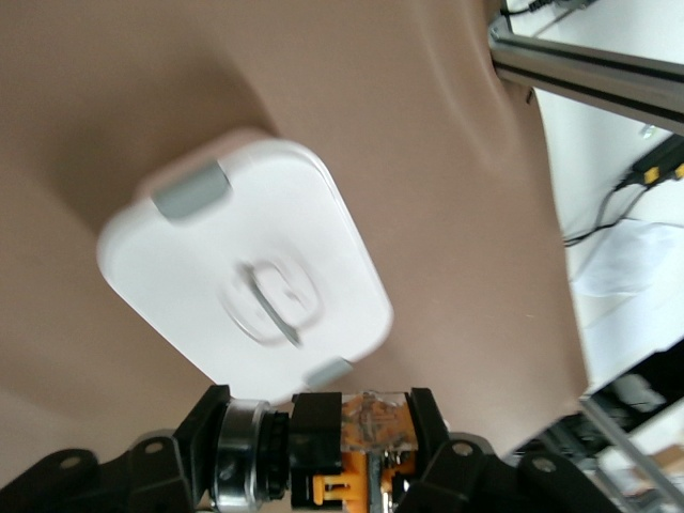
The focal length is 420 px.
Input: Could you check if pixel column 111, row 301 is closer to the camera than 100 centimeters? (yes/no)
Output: yes
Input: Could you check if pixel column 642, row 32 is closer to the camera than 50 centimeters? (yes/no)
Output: no
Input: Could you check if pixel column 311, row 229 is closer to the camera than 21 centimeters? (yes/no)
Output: no
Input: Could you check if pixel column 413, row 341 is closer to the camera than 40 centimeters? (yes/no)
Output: no
